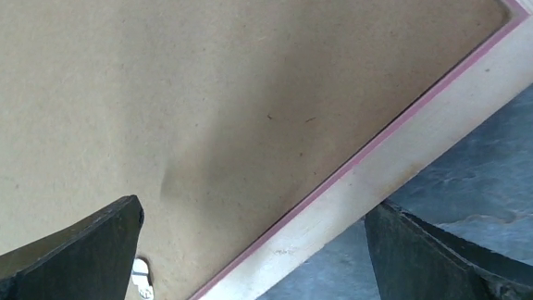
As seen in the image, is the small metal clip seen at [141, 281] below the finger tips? Yes.
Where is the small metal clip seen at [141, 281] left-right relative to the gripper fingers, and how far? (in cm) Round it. 5 cm to the left, more or less.
